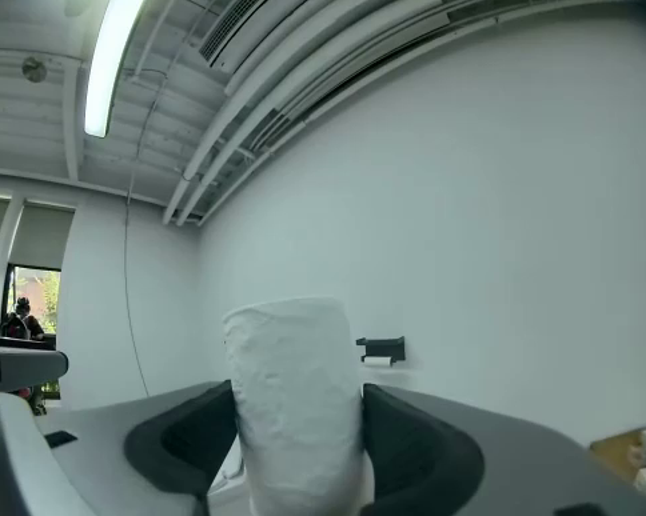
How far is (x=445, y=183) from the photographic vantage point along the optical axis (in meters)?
0.755

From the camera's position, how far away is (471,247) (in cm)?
65.6

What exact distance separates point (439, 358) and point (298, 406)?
0.780 meters

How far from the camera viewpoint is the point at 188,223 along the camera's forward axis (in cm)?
230.1

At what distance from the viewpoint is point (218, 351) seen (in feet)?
5.354

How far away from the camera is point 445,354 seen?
2.065 ft

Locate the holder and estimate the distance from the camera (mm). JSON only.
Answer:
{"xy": [382, 347], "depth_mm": 727}

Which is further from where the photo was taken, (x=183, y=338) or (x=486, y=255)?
(x=183, y=338)

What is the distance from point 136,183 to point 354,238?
2.466 m

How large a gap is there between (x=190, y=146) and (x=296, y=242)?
152.2 centimetres

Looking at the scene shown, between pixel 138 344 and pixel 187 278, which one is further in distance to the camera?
pixel 187 278

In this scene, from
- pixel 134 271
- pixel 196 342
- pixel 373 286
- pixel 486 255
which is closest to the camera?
pixel 486 255

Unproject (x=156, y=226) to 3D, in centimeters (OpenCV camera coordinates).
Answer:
(-194.3, -43.6, 195.7)

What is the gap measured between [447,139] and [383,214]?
44.7 cm

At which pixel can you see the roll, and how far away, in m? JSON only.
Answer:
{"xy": [298, 426], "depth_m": 0.065}

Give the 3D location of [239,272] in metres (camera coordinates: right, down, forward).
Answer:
(-0.681, 0.111, 1.563)

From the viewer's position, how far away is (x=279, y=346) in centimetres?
7.3

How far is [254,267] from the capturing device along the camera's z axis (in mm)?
1442

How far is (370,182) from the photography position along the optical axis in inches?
38.39
